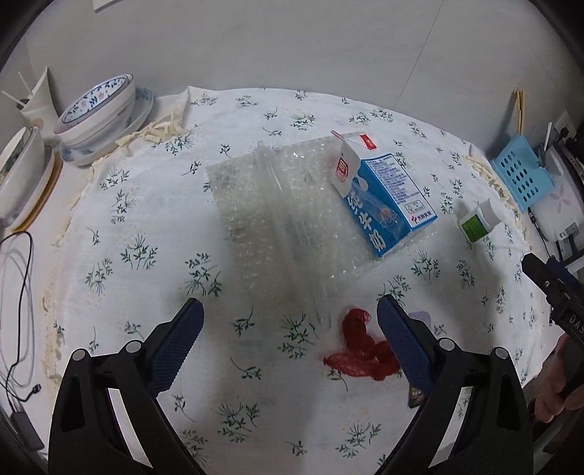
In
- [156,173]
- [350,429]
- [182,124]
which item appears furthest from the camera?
[182,124]

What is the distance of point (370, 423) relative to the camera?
152 millimetres

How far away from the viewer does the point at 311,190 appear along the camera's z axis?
245 millimetres

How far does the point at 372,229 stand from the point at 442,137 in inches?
13.88

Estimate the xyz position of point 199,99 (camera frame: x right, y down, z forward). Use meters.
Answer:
(-0.155, -0.243, 0.311)

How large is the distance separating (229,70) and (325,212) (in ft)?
0.96

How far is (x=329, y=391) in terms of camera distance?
6.51 inches

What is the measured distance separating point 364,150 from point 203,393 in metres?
0.26

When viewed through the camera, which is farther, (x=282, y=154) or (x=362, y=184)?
(x=282, y=154)

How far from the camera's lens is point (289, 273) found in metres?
0.21

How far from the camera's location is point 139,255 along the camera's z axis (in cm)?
19.4

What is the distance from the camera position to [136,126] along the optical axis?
9.30 inches

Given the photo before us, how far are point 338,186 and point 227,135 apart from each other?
0.535 ft

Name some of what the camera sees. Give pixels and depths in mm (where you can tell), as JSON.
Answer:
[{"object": "flowered tablecloth", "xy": [146, 227], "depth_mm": 206}, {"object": "clear bubble-wrap sheet", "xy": [277, 219]}, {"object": "blue milk carton", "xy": [380, 197], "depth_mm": 182}]

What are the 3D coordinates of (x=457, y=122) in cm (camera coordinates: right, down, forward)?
(37.0, -26.0, 34.0)

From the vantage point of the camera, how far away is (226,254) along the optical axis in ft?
0.68

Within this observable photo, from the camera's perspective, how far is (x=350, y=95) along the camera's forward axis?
0.34 m

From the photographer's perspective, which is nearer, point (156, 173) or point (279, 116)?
point (156, 173)
